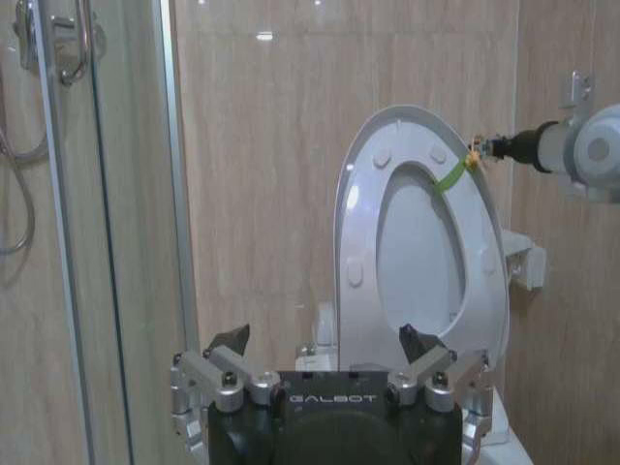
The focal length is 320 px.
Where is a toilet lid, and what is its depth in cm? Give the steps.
Location: (418, 254)
Endpoints: (334, 238), (500, 234)
Size in the image = sqrt((500 - 334)**2 + (238 - 234)**2) = 166 px
True size ~ 37.2 cm
Distance = focal length * true size / size in the image = 320 * 37.2 / 166 = 71.7 cm
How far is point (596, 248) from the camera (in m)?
0.78
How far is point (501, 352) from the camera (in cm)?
69.2
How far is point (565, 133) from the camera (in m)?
0.51
